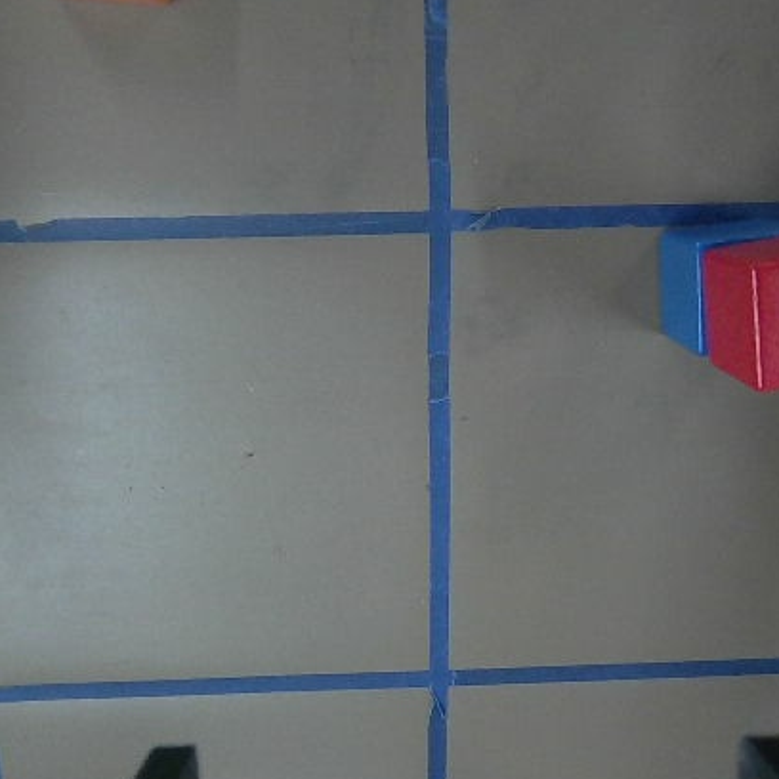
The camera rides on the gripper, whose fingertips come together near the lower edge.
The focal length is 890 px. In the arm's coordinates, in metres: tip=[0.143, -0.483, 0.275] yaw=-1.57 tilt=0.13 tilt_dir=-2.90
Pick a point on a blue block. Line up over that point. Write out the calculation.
Blue block: pixel (684, 245)
Where the gripper would land: (403, 423)
Offset right in the image ≈ 0.120 m
Offset up in the image ≈ 0.083 m
Image right, in the arm's axes = (cos(yaw), sin(yaw)) = (cos(-1.57), sin(-1.57)) = (0.001, -1.000)
Image up, in the arm's axes = (-sin(yaw), cos(yaw)) = (1.000, 0.001)
Move = offset right × image right + offset up × image up = 0.120 × (0.001, -1.000) + 0.083 × (1.000, 0.001) = (0.083, -0.120) m
Target = tip + move = (0.143, -0.483) + (0.083, -0.120) = (0.226, -0.603) m
Distance to move = √(0.083² + (-0.120)²) = 0.146 m
Already lined up (within 0.02 m)? 0.146 ≥ 0.02, so no
